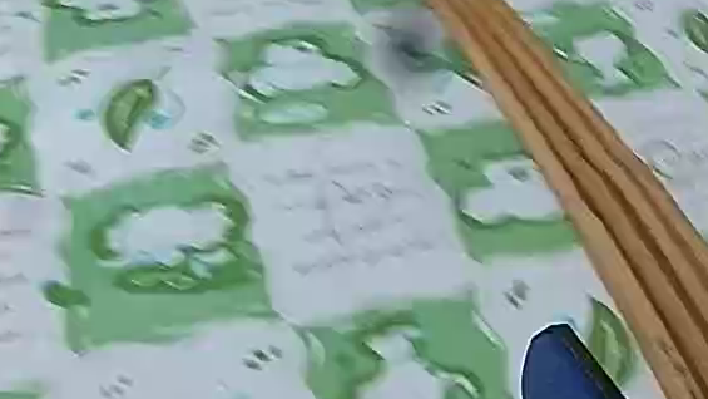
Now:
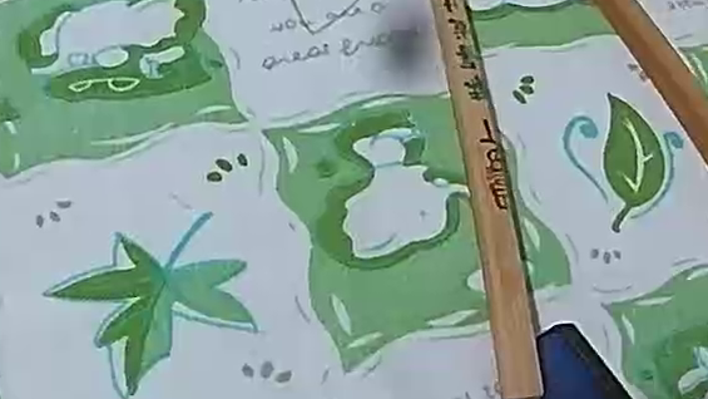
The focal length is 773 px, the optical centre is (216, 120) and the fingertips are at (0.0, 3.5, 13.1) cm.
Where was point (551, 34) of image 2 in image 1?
[545, 243]
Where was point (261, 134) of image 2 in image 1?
[292, 330]
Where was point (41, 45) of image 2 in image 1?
[109, 241]
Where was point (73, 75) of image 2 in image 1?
[136, 270]
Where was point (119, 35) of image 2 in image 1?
[176, 237]
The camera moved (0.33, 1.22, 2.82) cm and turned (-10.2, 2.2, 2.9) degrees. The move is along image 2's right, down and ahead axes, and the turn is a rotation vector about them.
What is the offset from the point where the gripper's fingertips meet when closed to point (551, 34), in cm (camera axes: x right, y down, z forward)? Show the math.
Same point in image 1: (545, 243)
Lens distortion: too large to triangulate
Depth by eye ≈ 14.8 cm
Right of the camera ≈ 6.9 cm
Down from the camera ≈ -1.8 cm
From the fingertips = (right, down, depth) - fingertips = (6.9, -1.8, 14.8) - (0.0, 3.5, 13.1) = (6.9, -5.3, 1.7) cm
Between the fingers? no
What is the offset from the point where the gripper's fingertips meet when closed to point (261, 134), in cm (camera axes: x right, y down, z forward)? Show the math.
Same point in image 1: (292, 330)
Lens distortion: too large to triangulate
Depth by eye ≈ 13.6 cm
Right of the camera = (x - centre x) * depth / focal length = (261 - 216) * 13.6 / 773 = 0.8 cm
Down from the camera = (y - centre y) * depth / focal length = (134 - 120) * 13.6 / 773 = 0.2 cm
From the fingertips = (right, down, depth) - fingertips = (0.8, 0.2, 13.6) - (0.0, 3.5, 13.1) = (0.8, -3.3, 0.5) cm
Between the fingers? no
